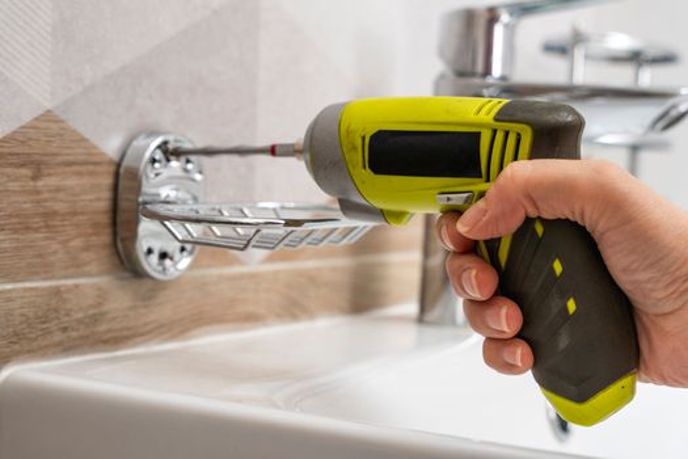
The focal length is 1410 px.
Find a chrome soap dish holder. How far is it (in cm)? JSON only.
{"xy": [194, 223], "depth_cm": 66.9}
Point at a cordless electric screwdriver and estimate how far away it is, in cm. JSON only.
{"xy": [528, 259], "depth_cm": 61.3}
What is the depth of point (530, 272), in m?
0.613
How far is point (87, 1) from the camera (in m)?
0.678
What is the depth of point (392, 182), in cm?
63.3
